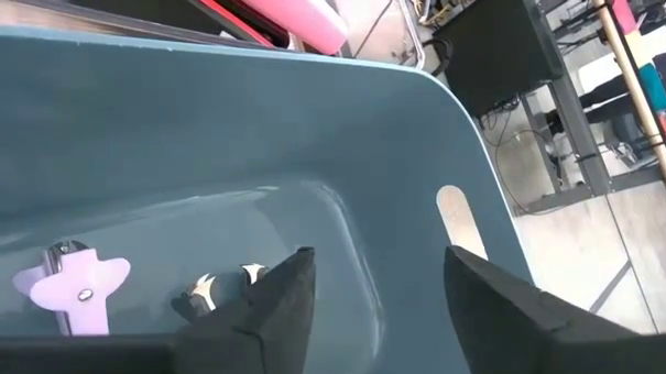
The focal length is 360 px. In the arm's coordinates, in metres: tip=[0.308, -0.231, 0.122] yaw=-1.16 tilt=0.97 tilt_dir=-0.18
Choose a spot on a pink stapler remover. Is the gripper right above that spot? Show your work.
Pink stapler remover: at (69, 285)
Spot straight below the gripper: (221, 302)
Offset right in the image ≈ -0.072 m
Offset up in the image ≈ -0.002 m
Image right, in the arm's axes = (cos(yaw), sin(yaw)) = (cos(-1.16), sin(-1.16)) = (0.399, -0.917)
Image up, in the arm's axes = (-sin(yaw), cos(yaw)) = (0.917, 0.399)
Move = offset right × image right + offset up × image up = -0.072 × (0.399, -0.917) + (-0.002) × (0.917, 0.399) = (-0.031, 0.065) m
Goal = tip + move = (0.308, -0.231) + (-0.031, 0.065) = (0.277, -0.166) m
Length of the move = √((-0.031)² + 0.065²) = 0.072 m
Lined up (within 0.02 m)? 0.072 ≥ 0.02, so no
